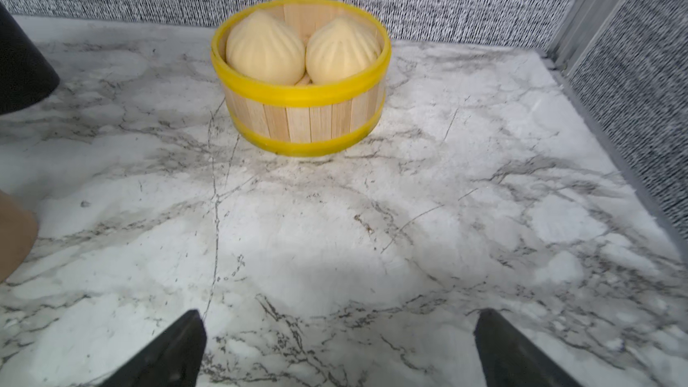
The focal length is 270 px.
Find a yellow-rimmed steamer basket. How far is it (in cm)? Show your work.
Location: (294, 121)
Opposite edges: (219, 77), (384, 77)
Span in pixels = 384 - 219 = 165 px
Real span ≈ 13.1 cm
Depth = focal length × real span / span in pixels = 270 × 13.1 / 165 = 21.4 cm
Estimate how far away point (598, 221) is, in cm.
21.3
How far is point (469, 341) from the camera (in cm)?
16.1
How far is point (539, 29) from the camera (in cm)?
35.9
